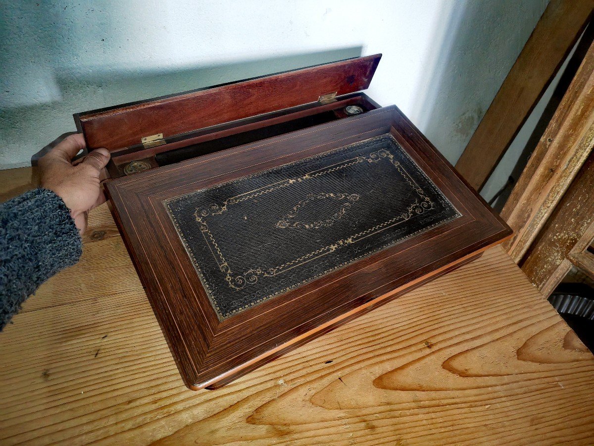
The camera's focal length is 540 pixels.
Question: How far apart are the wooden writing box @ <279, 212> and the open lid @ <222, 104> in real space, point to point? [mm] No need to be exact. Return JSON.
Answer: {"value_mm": 167}

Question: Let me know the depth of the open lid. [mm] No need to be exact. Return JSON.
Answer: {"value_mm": 675}

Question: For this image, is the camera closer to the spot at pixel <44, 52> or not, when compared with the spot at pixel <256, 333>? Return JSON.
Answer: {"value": false}

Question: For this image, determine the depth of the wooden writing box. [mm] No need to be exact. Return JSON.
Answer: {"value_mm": 615}

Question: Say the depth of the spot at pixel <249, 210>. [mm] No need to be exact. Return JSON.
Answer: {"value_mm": 611}

